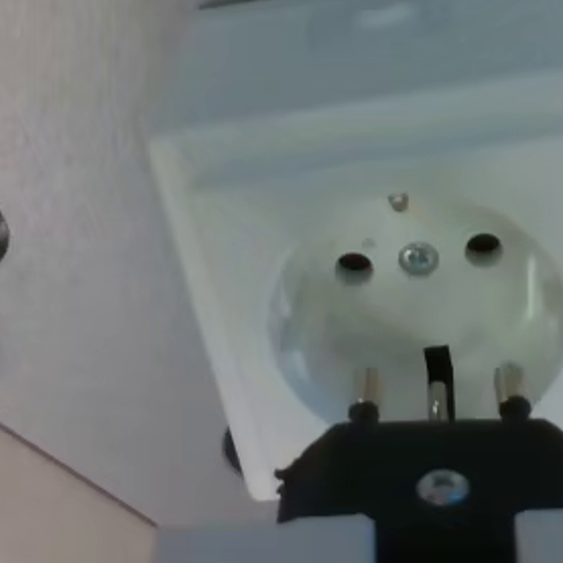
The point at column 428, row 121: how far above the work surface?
about 0.047 meters
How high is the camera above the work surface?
about 0.187 meters
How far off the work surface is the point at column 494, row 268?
about 0.033 meters
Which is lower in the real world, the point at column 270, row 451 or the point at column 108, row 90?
the point at column 108, row 90
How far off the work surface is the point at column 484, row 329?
about 0.035 meters
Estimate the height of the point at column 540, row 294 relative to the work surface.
about 0.041 meters
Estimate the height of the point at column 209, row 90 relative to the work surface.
about 0.034 meters
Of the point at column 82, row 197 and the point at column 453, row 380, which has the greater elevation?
the point at column 453, row 380
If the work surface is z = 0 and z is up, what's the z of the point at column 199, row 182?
about 0.048 meters
